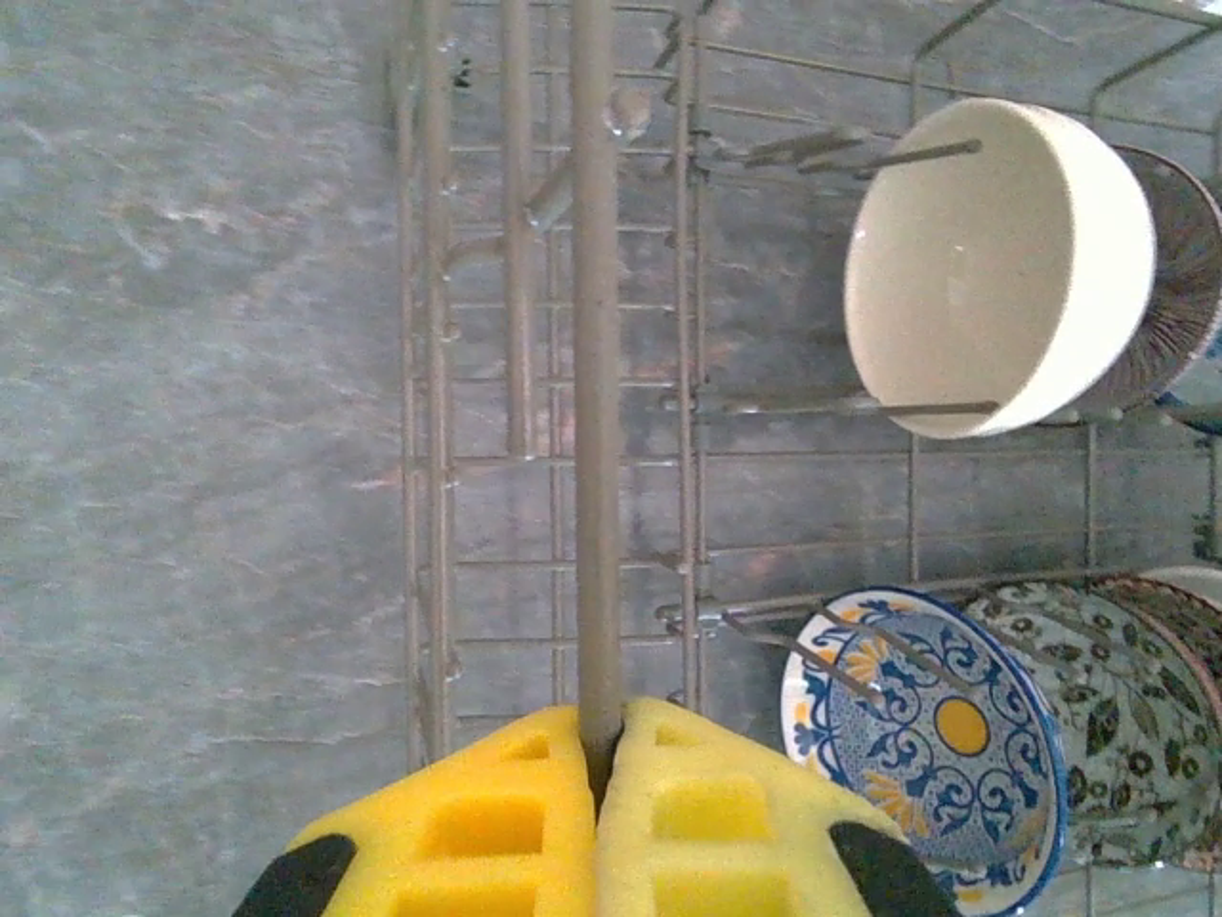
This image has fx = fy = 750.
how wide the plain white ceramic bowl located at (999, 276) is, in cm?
10.1 centimetres.
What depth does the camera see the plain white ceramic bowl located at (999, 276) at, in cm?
25.6 centimetres.
